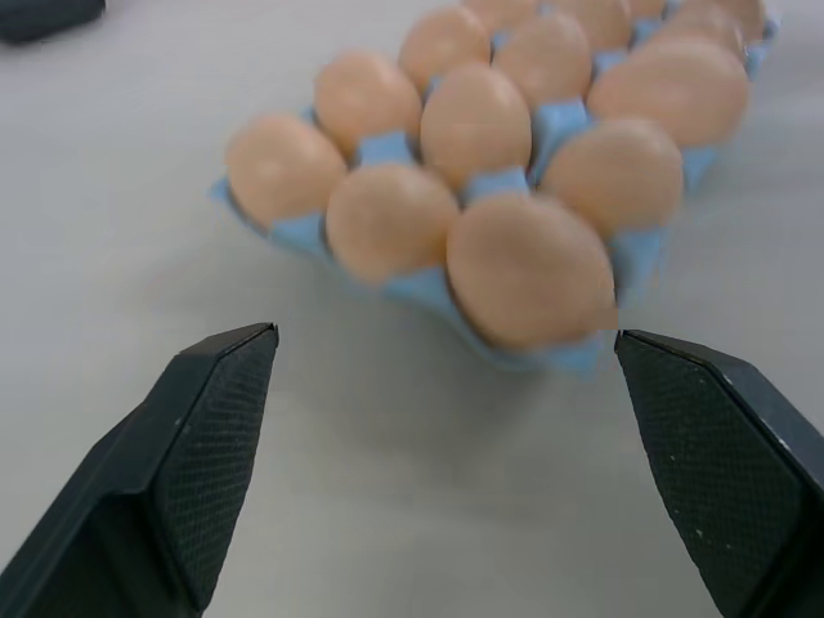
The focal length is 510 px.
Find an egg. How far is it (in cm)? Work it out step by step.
Pixel: (285, 166)
Edge pixels: (229, 184), (335, 149)
Size in the image = √((335 - 229)² + (184 - 149)²) = 112 px
Real size ≈ 3.7 cm
Depth = focal length · real size / size in the image = 510 · 3.7 / 112 = 16.8 cm
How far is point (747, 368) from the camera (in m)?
0.073
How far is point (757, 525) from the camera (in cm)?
6.2
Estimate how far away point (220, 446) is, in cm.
7.2
